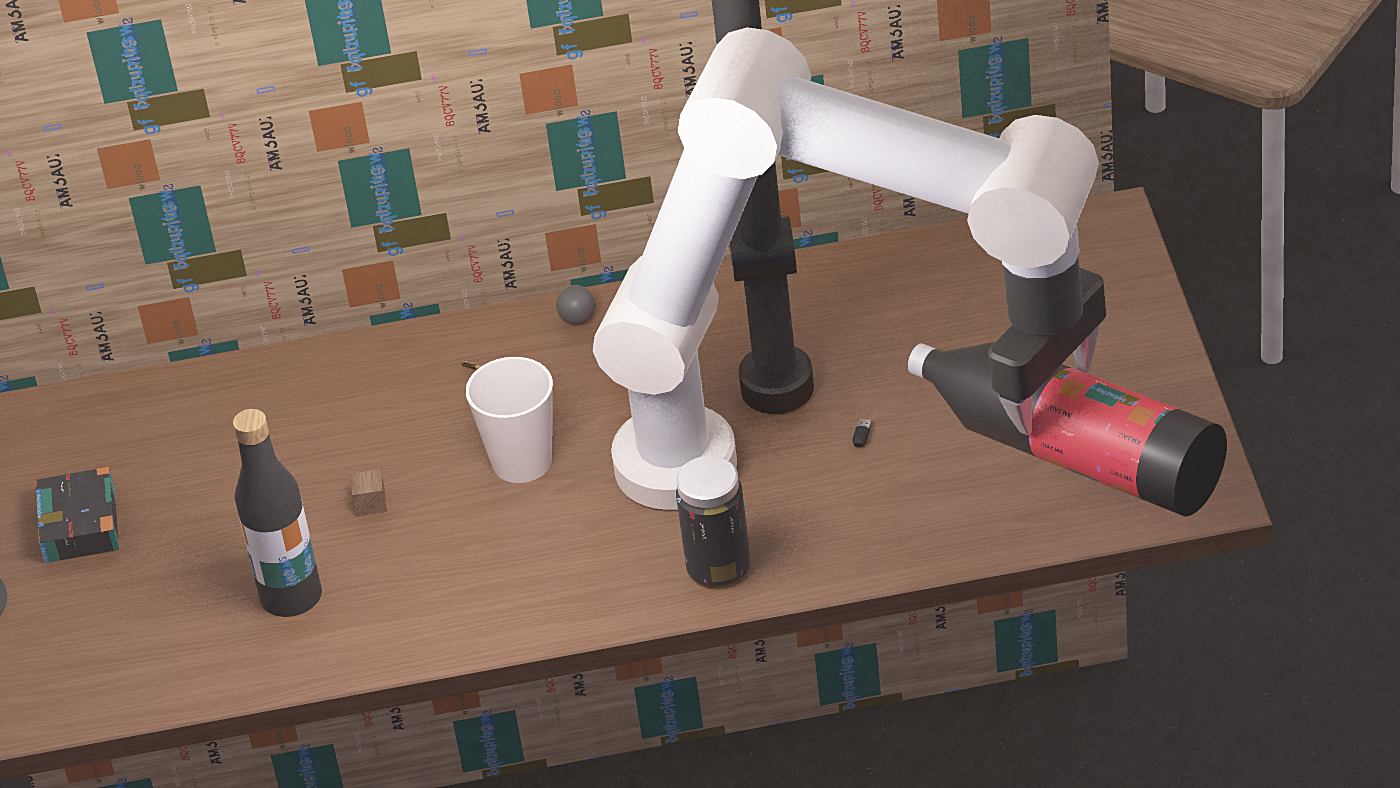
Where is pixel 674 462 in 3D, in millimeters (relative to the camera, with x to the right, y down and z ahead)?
(-24, 66, 3823)

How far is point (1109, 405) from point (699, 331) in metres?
0.400

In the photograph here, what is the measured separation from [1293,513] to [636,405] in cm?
148.7

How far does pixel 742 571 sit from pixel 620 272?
2.151ft

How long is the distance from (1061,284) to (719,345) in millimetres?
574

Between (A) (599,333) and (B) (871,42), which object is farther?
(B) (871,42)

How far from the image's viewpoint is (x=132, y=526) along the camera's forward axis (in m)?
3.889

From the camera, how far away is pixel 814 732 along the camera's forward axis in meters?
4.839

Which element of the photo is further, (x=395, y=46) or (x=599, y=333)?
(x=395, y=46)

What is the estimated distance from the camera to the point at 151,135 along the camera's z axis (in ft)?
13.423

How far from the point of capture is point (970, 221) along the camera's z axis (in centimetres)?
345.8

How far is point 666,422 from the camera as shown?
3.785 meters

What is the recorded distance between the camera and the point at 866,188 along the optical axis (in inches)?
169.19

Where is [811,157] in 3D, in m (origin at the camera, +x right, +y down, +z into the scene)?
(0.097, -0.206, 3.485)

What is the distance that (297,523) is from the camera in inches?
146.23

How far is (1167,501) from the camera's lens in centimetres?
355.3

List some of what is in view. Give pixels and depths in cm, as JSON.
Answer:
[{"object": "box", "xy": [76, 515], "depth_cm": 386.5}, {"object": "cube", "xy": [368, 492], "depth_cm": 385.0}]
